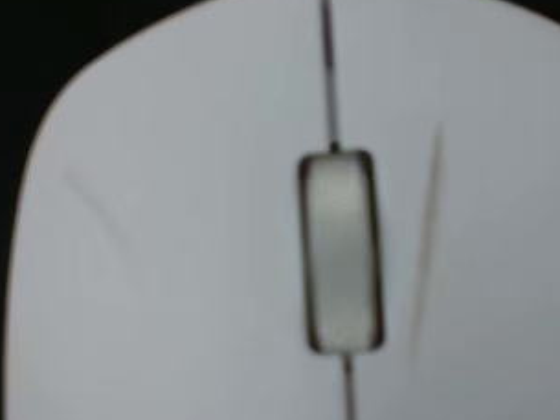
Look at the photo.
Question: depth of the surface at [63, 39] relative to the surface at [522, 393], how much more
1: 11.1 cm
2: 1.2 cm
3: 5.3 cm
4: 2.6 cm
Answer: 1

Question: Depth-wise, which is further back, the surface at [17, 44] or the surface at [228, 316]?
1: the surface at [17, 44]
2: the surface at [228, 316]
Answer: 1

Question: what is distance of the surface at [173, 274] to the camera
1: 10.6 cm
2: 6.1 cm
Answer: 1

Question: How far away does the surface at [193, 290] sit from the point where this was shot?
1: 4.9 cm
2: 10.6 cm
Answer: 2

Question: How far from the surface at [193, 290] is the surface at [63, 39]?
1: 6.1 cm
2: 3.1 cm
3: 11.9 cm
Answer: 3

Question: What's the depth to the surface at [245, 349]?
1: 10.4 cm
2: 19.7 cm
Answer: 1

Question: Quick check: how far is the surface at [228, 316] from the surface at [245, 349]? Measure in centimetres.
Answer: 0.4 cm

